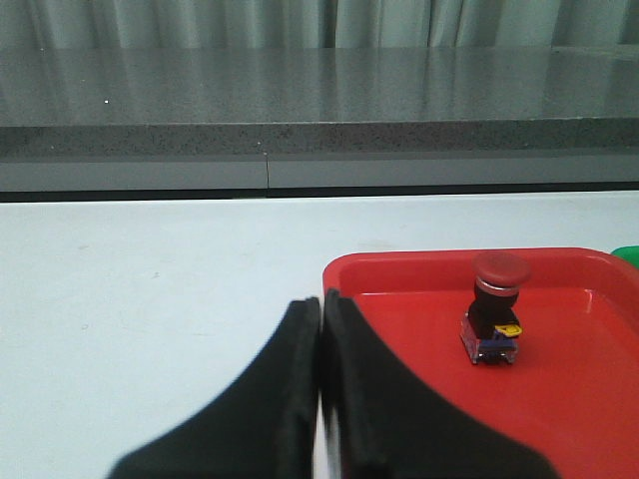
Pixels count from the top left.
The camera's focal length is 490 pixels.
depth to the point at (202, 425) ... 6.2 cm.
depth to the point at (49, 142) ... 57.1 cm.
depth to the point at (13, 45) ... 104.0 cm.
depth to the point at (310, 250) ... 50.6 cm.
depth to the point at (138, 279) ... 45.6 cm.
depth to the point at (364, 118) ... 59.2 cm.
